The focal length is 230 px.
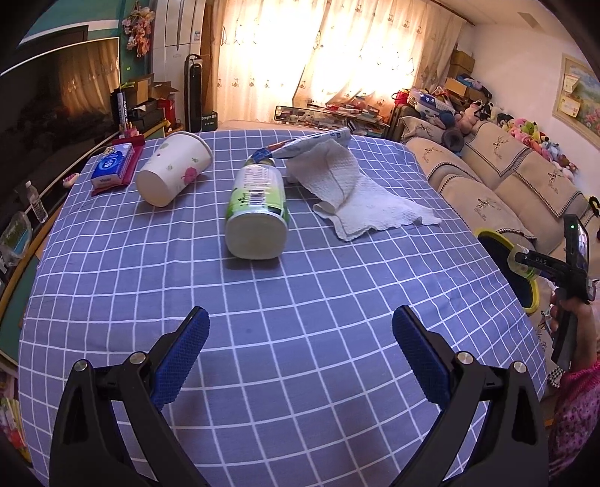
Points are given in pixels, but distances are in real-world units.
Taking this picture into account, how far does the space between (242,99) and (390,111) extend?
1754mm

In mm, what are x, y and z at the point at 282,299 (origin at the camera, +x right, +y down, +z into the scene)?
(-12, 41, 178)

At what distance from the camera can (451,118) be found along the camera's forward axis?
1.662m

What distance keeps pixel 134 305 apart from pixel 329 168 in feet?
0.831

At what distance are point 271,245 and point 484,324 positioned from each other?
0.239 meters

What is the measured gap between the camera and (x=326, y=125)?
2.164 meters

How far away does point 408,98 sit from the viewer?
190.2 cm

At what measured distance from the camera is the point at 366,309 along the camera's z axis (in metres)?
0.181

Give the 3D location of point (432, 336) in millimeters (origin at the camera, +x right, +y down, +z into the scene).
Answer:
(54, 36, 77)

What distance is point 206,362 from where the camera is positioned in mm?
133

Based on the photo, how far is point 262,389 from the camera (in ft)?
0.419

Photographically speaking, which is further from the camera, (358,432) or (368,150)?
(368,150)

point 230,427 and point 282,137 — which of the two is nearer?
point 230,427

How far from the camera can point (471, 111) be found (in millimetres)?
1564

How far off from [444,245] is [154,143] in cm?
46.8

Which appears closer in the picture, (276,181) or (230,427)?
(230,427)

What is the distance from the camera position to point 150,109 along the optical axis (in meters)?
1.352

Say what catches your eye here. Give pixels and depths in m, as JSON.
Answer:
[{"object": "checked tablecloth", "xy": [263, 285], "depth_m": 0.184}, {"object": "foil wrapper", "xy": [311, 144], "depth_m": 0.245}, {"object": "tipped paper cup", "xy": [173, 172], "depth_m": 0.213}, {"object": "crumpled paper towel", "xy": [360, 199], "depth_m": 0.289}]
